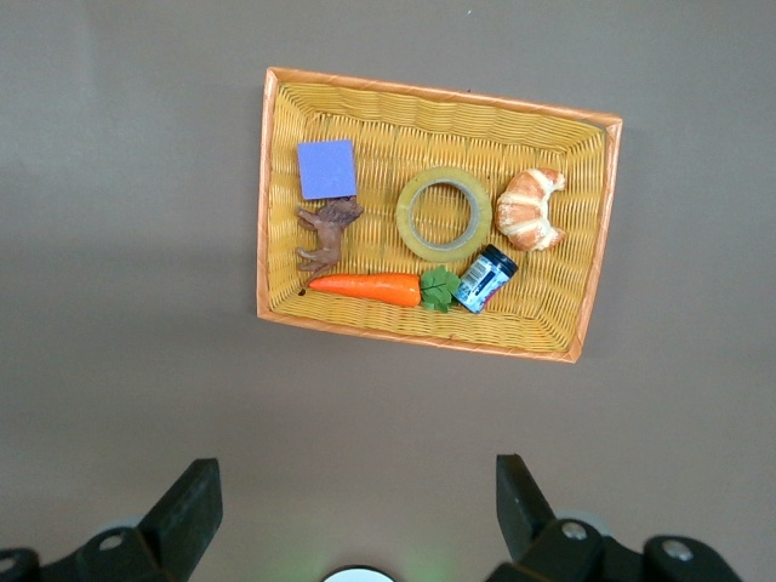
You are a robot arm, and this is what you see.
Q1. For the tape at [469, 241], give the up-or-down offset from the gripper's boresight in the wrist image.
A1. Should be 7.4 cm up.

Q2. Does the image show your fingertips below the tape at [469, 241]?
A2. Yes.

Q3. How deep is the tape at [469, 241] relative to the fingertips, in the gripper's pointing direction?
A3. The tape at [469, 241]: 39.6 cm.

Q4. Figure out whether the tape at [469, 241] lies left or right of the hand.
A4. Should be right.

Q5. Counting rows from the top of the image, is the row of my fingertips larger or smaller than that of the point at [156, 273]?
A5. The row number is larger for the fingertips.

